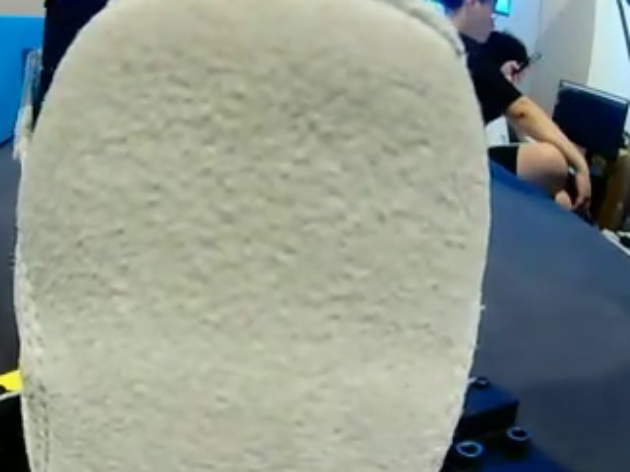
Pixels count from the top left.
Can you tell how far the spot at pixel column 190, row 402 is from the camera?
4 cm.

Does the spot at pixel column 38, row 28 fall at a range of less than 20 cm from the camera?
Nope.

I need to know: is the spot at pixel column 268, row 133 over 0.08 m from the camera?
Nope.

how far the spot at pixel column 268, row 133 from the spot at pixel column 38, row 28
51 cm.

